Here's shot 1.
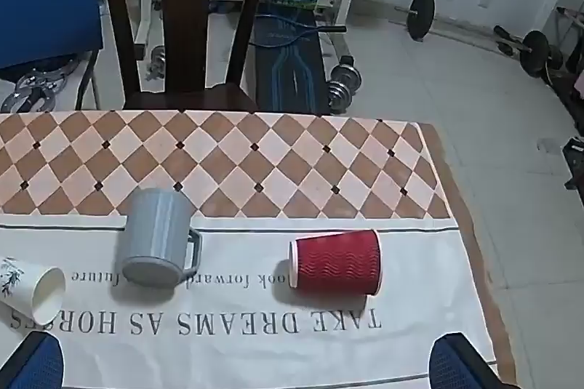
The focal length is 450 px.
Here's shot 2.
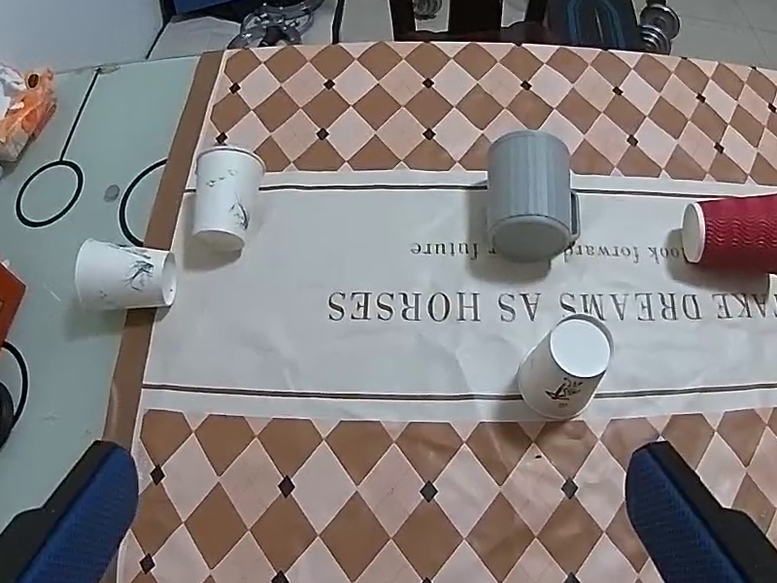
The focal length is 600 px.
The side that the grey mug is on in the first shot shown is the left.
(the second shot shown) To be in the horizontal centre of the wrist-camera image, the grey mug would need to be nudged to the left.
